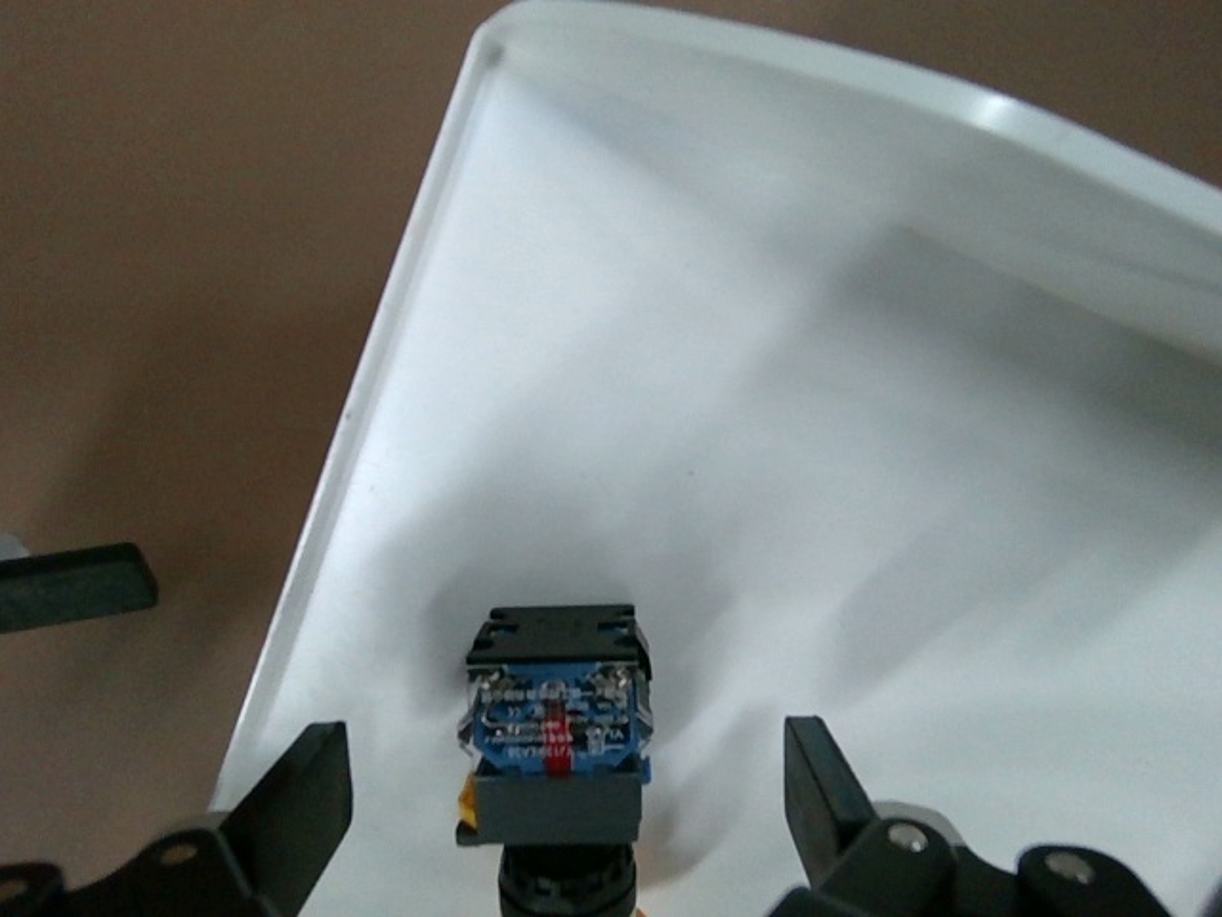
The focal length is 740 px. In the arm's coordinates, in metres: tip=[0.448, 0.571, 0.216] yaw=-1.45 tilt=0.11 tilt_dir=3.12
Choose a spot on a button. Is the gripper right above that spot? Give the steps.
Button: pixel (556, 736)
Where the gripper would land: (567, 730)
Error right in the image ≈ 0.000 m
Error up in the image ≈ 0.015 m
Image right, in the arm's axes = (cos(yaw), sin(yaw)) = (cos(-1.45), sin(-1.45)) = (0.121, -0.993)
Image up, in the arm's axes = (-sin(yaw), cos(yaw)) = (0.993, 0.121)
Move = error right × image right + error up × image up = 0.000 × (0.121, -0.993) + 0.015 × (0.993, 0.121) = (0.015, 0.002) m
New position = tip + move = (0.448, 0.571) + (0.015, 0.002) = (0.463, 0.573) m
Distance to move = √(0.015² + 0.002²) = 0.015 m
Lined up (within 0.02 m)? 0.015 < 0.02, so yes
